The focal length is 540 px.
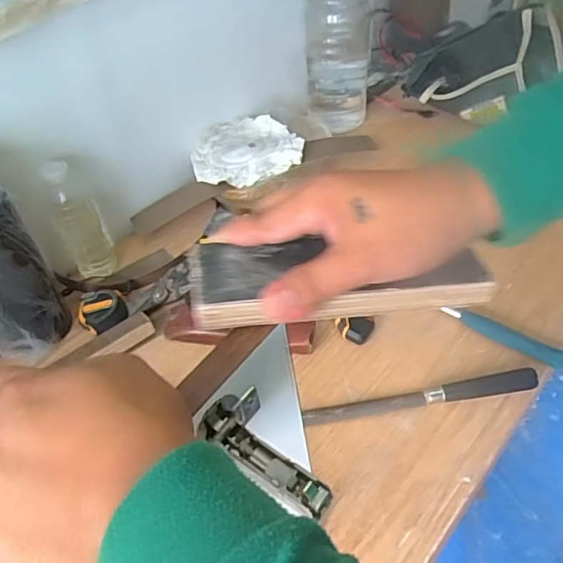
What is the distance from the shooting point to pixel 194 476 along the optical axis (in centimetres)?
20.5

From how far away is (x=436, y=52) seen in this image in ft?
2.958

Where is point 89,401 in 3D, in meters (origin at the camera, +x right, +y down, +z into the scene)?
(-0.083, 0.052, 0.235)

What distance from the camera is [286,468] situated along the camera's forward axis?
28.6 cm

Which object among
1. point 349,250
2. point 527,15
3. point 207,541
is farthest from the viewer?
point 527,15

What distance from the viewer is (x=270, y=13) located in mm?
916

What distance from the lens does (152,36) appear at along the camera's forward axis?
30.57 inches

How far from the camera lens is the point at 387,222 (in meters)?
0.278

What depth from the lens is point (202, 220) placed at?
2.784 feet

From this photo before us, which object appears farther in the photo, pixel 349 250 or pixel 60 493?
pixel 349 250

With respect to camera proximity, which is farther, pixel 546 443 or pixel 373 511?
pixel 546 443

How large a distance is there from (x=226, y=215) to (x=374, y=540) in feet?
1.582

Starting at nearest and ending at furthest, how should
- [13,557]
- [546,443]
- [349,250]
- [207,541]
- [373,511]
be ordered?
[207,541] < [13,557] < [349,250] < [373,511] < [546,443]

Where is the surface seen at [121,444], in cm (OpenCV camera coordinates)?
(-6.6, 6.7, 22.3)

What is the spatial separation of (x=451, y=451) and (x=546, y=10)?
0.677m

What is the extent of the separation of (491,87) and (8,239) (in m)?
0.782

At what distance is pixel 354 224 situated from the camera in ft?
0.934

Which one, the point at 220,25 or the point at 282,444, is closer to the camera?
the point at 282,444

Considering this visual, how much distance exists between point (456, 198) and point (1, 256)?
511 millimetres

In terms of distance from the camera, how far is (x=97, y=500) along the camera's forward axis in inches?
8.54

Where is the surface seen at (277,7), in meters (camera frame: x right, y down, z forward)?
(-0.007, -0.464, 0.916)

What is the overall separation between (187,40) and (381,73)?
443 millimetres

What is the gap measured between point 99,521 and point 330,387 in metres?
0.464
